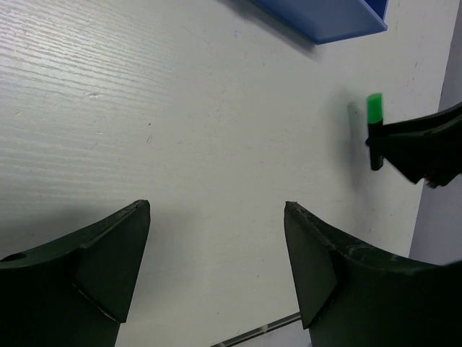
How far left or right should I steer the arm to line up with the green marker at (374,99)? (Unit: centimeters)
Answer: right: 19.5 cm
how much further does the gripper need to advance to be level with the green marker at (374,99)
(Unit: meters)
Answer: about 0.225 m
